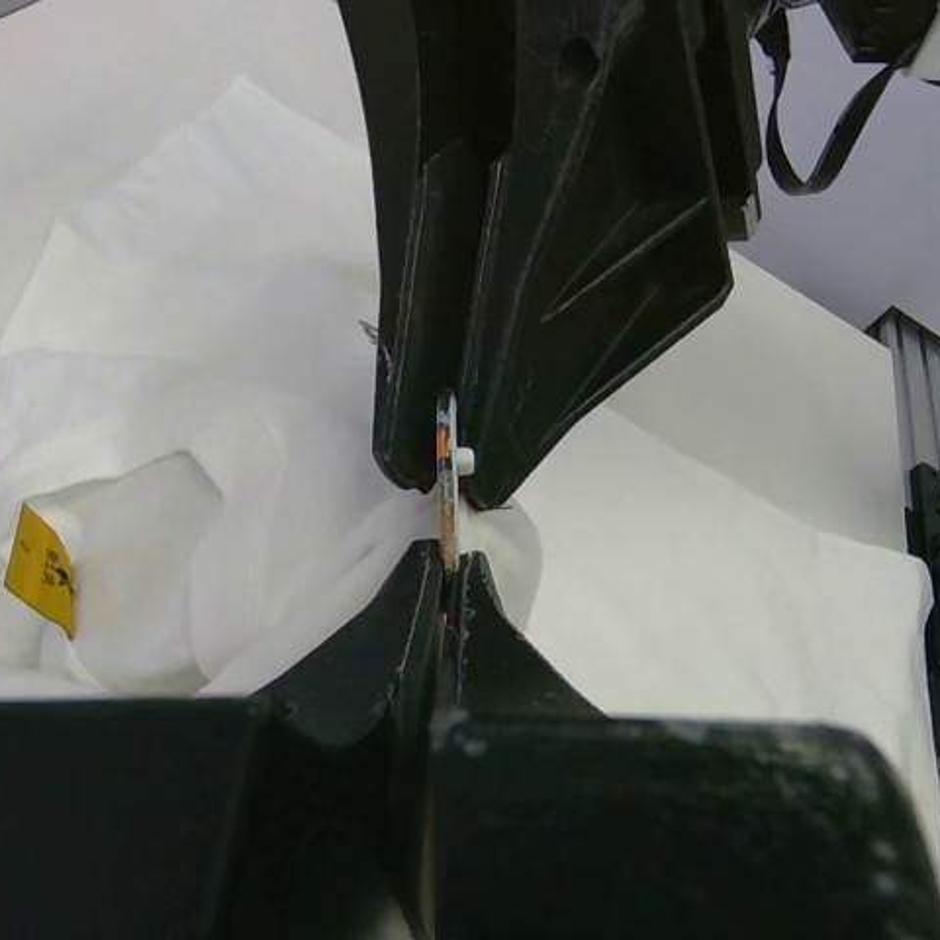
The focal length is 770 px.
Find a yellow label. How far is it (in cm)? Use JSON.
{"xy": [42, 568], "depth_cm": 29.1}
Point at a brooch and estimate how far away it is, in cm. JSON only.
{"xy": [445, 470], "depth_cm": 14.7}
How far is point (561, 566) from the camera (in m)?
0.415
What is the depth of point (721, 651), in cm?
42.9
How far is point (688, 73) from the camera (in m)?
0.136
